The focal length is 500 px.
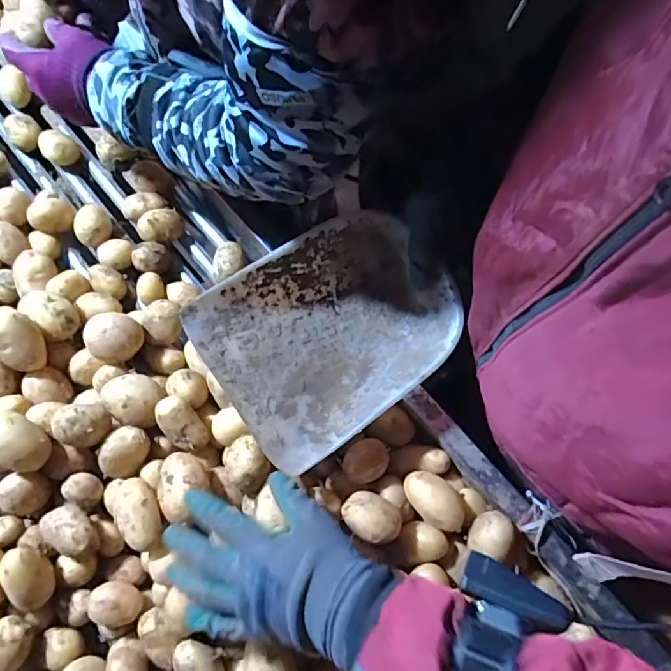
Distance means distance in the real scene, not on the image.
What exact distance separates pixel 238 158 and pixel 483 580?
35.9 centimetres

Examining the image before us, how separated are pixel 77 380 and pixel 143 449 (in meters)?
0.120

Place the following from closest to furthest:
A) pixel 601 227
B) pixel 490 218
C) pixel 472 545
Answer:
pixel 601 227 < pixel 490 218 < pixel 472 545

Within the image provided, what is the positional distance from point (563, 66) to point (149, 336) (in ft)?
1.479

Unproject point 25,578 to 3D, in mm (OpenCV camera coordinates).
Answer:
(-279, 218, 450)

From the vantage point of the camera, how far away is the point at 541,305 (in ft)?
1.027

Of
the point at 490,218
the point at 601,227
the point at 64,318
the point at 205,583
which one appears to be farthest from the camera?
the point at 64,318

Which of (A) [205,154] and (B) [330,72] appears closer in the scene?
(B) [330,72]

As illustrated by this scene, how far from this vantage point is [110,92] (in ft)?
1.506

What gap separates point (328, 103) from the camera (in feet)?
1.102

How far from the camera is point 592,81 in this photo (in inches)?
9.99

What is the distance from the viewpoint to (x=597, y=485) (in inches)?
11.48

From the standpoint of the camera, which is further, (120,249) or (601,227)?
(120,249)

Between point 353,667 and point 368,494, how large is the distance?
162 mm

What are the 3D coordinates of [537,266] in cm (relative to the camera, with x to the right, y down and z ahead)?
(12.2, -4.2, 30.7)

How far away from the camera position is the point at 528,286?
323mm

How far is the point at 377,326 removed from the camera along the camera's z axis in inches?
21.43

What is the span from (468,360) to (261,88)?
370mm

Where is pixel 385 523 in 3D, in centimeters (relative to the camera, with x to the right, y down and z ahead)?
(4.5, 17.1, 46.1)

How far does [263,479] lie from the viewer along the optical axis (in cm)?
46.9

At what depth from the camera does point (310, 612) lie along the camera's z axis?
1.199 ft

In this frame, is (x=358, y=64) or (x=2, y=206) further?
(x=2, y=206)

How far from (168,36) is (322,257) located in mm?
261
